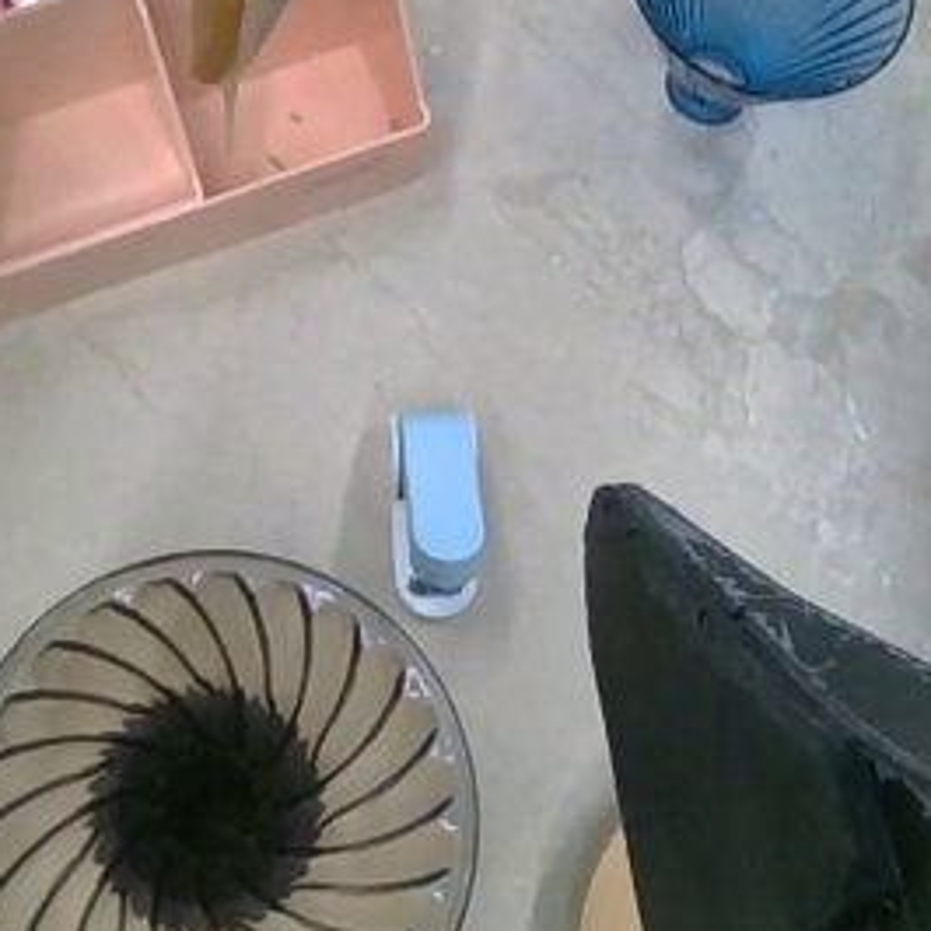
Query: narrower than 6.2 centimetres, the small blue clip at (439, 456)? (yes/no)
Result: Yes.
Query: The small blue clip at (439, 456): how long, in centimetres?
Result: 6.8 centimetres.
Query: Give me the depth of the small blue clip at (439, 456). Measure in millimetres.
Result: 428 millimetres.
